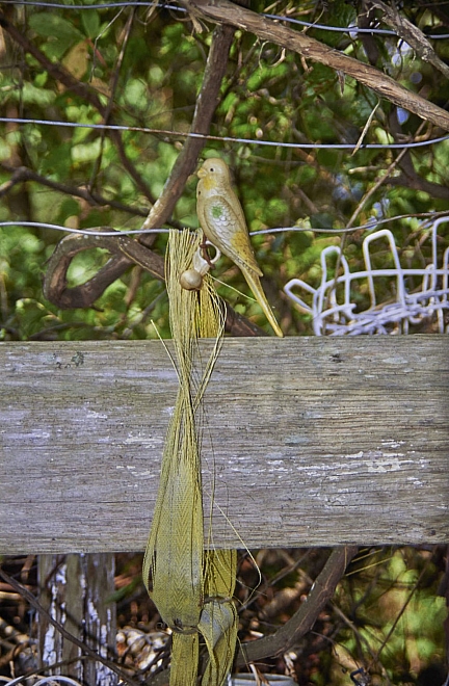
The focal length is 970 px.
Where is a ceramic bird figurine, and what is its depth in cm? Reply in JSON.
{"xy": [230, 228], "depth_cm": 75.1}
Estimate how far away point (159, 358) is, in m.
0.765
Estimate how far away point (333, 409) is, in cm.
76.4
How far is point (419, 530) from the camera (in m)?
0.768
